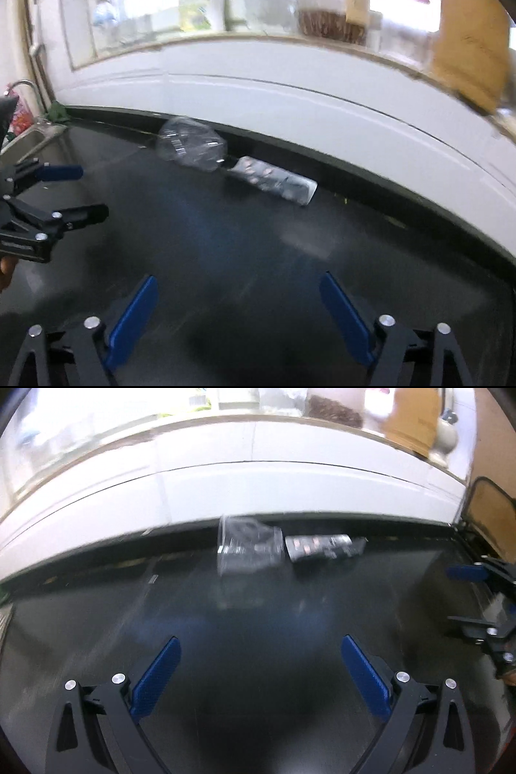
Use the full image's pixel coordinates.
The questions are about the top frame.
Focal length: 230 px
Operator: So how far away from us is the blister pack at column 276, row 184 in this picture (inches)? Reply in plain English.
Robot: The camera sees the blister pack at column 276, row 184 at a depth of 9.5 in.
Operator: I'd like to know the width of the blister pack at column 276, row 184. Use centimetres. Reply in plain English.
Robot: The real width of the blister pack at column 276, row 184 is roughly 3.2 cm.
